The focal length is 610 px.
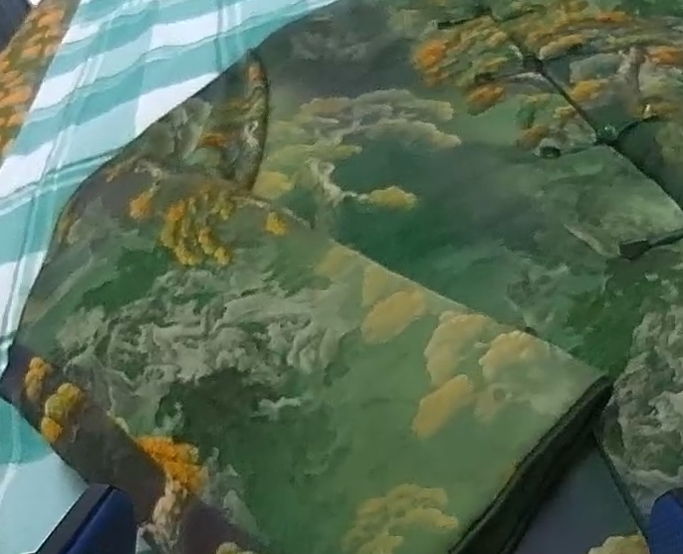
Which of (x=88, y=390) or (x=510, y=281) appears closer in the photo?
(x=88, y=390)

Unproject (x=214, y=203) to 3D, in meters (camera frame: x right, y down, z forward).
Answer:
(-0.068, -0.040, 0.324)

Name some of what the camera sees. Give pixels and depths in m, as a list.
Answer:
- green padded jacket (495, 276): 0.274 m

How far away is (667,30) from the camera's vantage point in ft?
1.247

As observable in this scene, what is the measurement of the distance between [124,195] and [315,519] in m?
0.233

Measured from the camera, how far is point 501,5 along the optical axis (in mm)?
465

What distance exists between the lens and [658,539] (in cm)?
9.8

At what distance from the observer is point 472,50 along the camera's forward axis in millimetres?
424

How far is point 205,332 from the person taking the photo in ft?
0.838

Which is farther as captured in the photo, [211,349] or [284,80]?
[284,80]

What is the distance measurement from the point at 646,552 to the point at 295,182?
10.95 inches

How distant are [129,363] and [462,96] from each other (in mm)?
272

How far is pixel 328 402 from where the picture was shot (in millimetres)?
224

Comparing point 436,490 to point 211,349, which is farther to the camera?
point 211,349

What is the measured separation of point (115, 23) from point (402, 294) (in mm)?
680

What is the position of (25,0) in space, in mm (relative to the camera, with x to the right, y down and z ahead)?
(-1375, -1201, 2214)

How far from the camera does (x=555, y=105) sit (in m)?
0.361

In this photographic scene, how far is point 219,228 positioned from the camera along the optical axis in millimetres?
306
